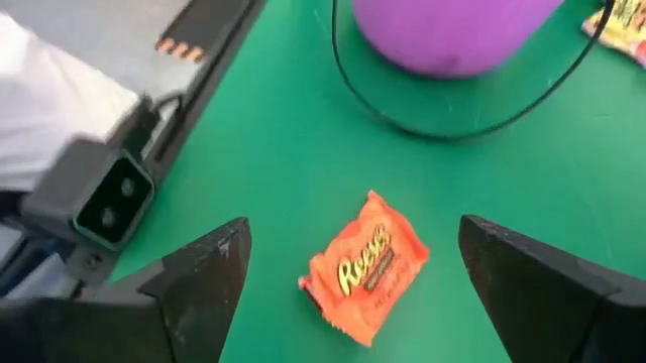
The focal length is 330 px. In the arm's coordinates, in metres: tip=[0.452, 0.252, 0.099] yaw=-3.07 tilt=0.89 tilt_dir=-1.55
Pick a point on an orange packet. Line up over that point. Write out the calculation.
Orange packet: pixel (366, 267)
Where the gripper would land: (331, 283)
Gap right in the image ≈ 0.019 m
Gap up in the image ≈ 0.010 m
Image right, in the arm's axes = (cos(yaw), sin(yaw)) = (cos(-3.07), sin(-3.07)) = (-0.997, -0.072)
Image up, in the arm's axes = (-sin(yaw), cos(yaw)) = (0.072, -0.997)
Move = gap right × image right + gap up × image up = 0.019 × (-0.997, -0.072) + 0.010 × (0.072, -0.997) = (-0.018, -0.011) m
New position = tip + move = (0.452, 0.252) + (-0.018, -0.011) = (0.434, 0.241) m
Distance to move = √((-0.018)² + (-0.011)²) = 0.021 m
Lined up before moving (within 0.02 m)? 0.021 ≥ 0.02, so no
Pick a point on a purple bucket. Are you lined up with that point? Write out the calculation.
Purple bucket: pixel (447, 38)
Where the gripper would land: (331, 283)
Gap right in the image ≈ 0.076 m
Gap up in the image ≈ 0.155 m
Image right, in the arm's axes = (cos(yaw), sin(yaw)) = (cos(-3.07), sin(-3.07)) = (-0.997, -0.072)
Image up, in the arm's axes = (-sin(yaw), cos(yaw)) = (0.072, -0.997)
Move = gap right × image right + gap up × image up = 0.076 × (-0.997, -0.072) + 0.155 × (0.072, -0.997) = (-0.065, -0.160) m
New position = tip + move = (0.452, 0.252) + (-0.065, -0.160) = (0.387, 0.092) m
Distance to move = √((-0.065)² + (-0.160)²) = 0.173 m
Lined up (within 0.02 m)? 0.173 ≥ 0.02, so no
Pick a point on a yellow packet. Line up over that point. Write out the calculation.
Yellow packet: pixel (622, 36)
Where the gripper would land: (331, 283)
Gap right in the image ≈ 0.285 m
Gap up in the image ≈ 0.241 m
Image right, in the arm's axes = (cos(yaw), sin(yaw)) = (cos(-3.07), sin(-3.07)) = (-0.997, -0.072)
Image up, in the arm's axes = (-sin(yaw), cos(yaw)) = (0.072, -0.997)
Move = gap right × image right + gap up × image up = 0.285 × (-0.997, -0.072) + 0.241 × (0.072, -0.997) = (-0.267, -0.261) m
New position = tip + move = (0.452, 0.252) + (-0.267, -0.261) = (0.185, -0.009) m
Distance to move = √((-0.267)² + (-0.261)²) = 0.373 m
Lined up before moving (within 0.02 m)? 0.373 ≥ 0.02, so no
